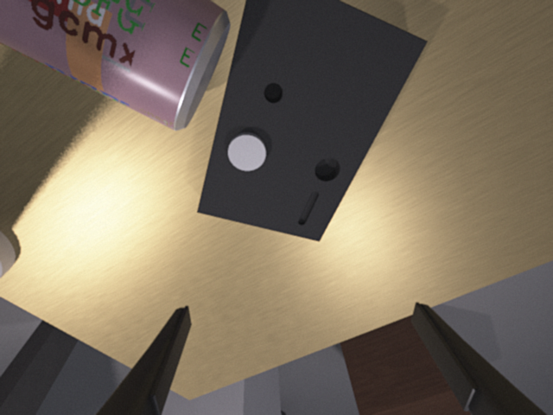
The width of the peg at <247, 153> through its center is 27 mm.
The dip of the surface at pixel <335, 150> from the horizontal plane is 0°.
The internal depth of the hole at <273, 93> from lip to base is 16 mm.
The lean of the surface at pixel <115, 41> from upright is 90°.
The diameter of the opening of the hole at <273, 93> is 13 mm.
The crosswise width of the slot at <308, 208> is 7 mm.
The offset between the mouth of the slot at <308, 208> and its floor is 4 mm.
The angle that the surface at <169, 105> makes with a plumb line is 67°.
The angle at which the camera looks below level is 57°.
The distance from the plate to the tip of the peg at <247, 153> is 6 mm.
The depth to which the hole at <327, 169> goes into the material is 11 mm.
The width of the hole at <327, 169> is 21 mm.
